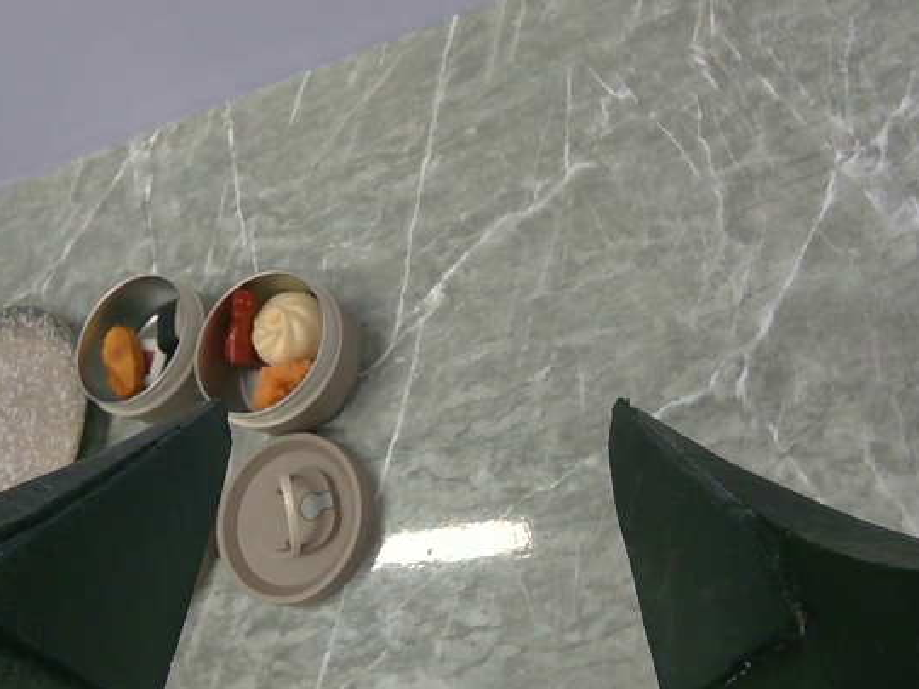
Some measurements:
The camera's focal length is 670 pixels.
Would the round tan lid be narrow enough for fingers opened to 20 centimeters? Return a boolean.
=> True
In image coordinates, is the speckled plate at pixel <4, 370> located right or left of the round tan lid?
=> Left.
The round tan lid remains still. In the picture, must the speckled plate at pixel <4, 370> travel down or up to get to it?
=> Down.
